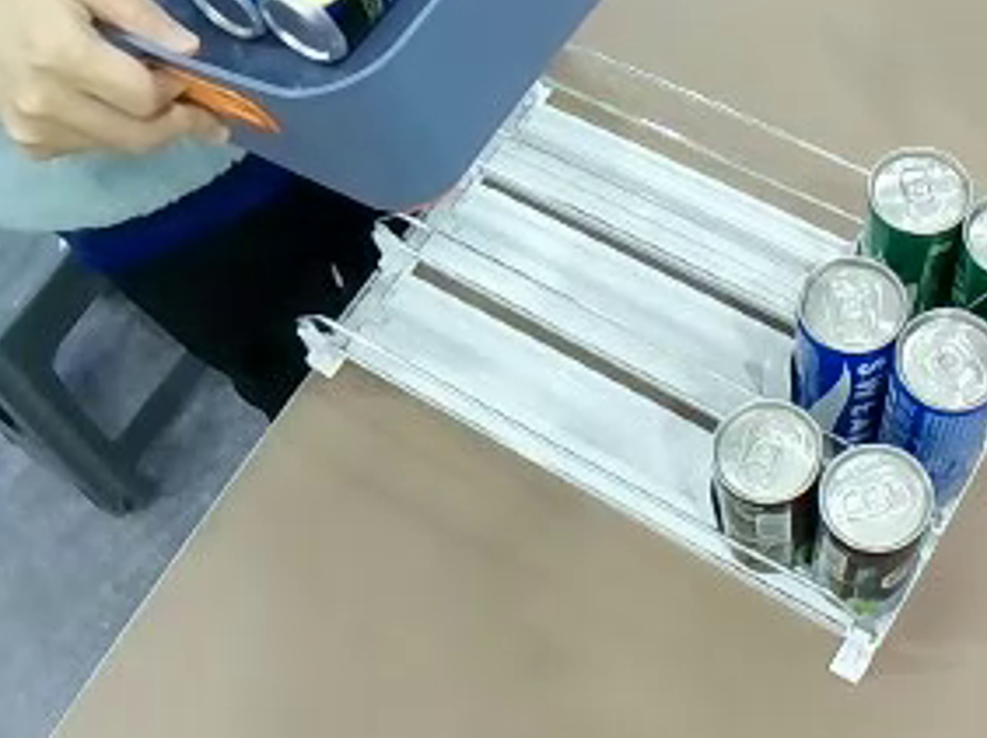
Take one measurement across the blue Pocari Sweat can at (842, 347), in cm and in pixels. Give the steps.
True size ≈ 4.6 cm
Endpoints: (795, 336), (890, 359)
Apparent size = √((890 − 795)² + (359 − 336)²) = 98 px
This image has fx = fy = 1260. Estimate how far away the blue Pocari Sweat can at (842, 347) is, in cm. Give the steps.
Distance = focal length × true size ÷ apparent size = 1260 × 4.6 ÷ 98 = 59.1 cm
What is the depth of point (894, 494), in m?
0.552
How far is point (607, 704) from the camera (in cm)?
65.8
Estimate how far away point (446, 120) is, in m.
0.531
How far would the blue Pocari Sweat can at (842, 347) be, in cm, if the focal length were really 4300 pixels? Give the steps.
Distance = focal length × true size ÷ apparent size = 4300 × 4.6 ÷ 98 = 201.8 cm
